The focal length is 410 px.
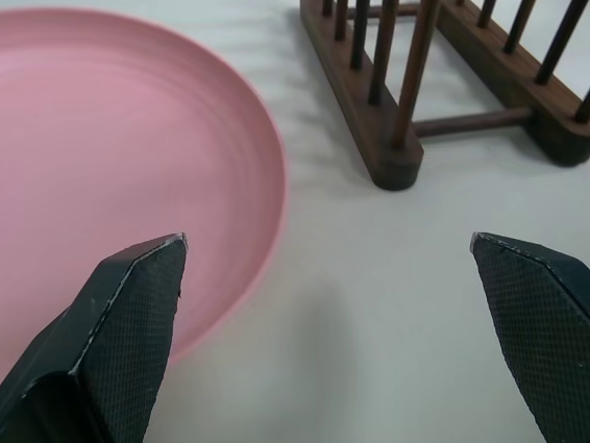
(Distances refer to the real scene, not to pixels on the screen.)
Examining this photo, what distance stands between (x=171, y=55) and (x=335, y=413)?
0.645 feet

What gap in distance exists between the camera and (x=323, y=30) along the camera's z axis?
270 mm

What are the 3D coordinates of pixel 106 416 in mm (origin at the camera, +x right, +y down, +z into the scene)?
(-28, 29, 62)

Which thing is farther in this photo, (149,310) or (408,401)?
(408,401)

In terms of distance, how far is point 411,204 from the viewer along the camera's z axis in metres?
0.193

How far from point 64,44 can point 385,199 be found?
0.647ft

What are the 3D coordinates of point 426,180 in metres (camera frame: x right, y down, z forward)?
(0.065, -0.020, 0.204)

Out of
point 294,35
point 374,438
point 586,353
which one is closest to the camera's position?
point 586,353

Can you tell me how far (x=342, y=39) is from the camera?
0.859 ft

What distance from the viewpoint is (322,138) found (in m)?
0.223

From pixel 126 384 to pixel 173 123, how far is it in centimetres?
17.8

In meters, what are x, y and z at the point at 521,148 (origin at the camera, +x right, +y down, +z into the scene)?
(0.122, -0.039, 0.221)

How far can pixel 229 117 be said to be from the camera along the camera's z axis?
0.212 meters

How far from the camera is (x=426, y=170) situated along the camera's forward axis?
20.9cm

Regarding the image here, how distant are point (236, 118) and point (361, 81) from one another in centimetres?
7.6

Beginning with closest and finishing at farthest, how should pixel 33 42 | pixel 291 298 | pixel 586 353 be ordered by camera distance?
pixel 586 353
pixel 291 298
pixel 33 42

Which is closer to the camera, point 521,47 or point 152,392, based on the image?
point 152,392

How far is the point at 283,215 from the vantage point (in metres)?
0.158

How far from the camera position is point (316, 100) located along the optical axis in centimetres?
24.6

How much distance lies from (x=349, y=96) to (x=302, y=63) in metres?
0.069

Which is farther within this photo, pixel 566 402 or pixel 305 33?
pixel 305 33

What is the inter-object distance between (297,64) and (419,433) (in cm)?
22.7

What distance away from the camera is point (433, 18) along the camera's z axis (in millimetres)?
154
